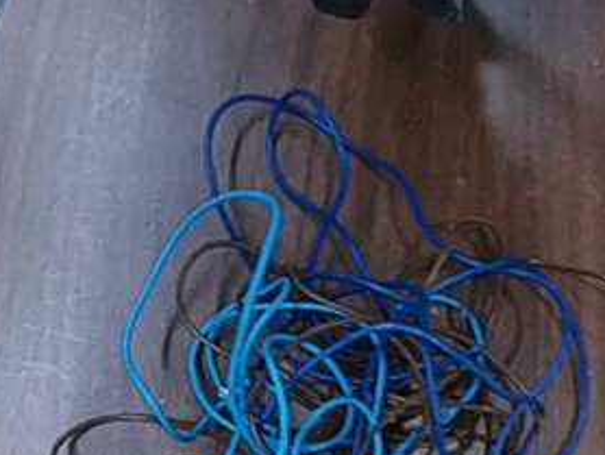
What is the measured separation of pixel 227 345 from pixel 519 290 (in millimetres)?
91

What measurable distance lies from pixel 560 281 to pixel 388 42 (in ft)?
0.319

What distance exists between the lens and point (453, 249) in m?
0.226

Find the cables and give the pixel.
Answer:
[349,379]

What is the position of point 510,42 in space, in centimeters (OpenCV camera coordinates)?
(7.1, -6.4, 24.2)

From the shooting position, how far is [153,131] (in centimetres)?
23.3

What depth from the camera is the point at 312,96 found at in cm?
23.6

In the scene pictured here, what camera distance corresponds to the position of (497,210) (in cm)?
22.9

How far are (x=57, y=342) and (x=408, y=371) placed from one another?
0.349 feet

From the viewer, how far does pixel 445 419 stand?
0.212 meters

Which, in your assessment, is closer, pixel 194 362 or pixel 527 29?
pixel 194 362

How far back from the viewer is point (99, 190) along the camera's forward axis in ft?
0.750

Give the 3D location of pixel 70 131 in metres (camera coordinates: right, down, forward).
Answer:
(-0.076, -0.031, 0.233)

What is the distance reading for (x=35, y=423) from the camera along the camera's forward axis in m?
0.213

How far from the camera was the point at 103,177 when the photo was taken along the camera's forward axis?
0.230m

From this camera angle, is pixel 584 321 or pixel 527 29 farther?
pixel 527 29

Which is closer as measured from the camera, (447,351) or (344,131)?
(447,351)

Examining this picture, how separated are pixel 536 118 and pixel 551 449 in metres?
0.108
